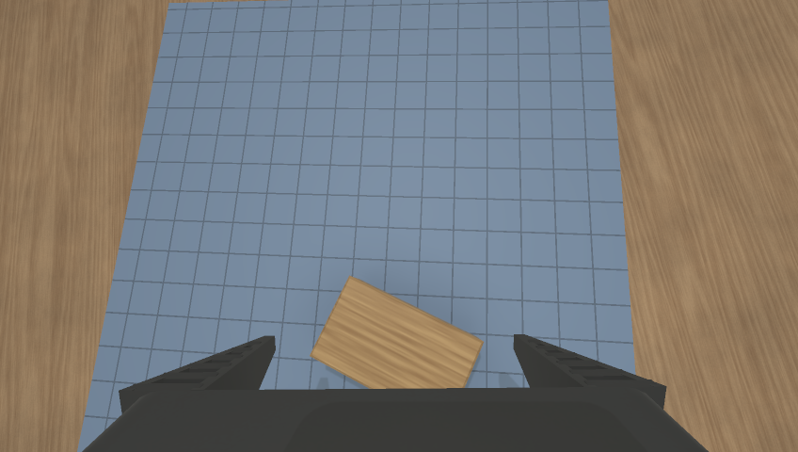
wrist frame vert delta from the gripper axis to the block at (393, 342): down by 18 millimetres
wrist frame vert delta from the gripper axis to the point at (689, 389): down by 50 millimetres
wrist frame vert delta from the gripper axis to the point at (786, 83): up by 116 millimetres
wrist frame vert delta from the gripper axis to the point at (646, 124): up by 92 millimetres
lateral correction for the point at (689, 389): right by 156 millimetres
the point at (786, 83) left-right offset from the fingertips: right by 239 millimetres
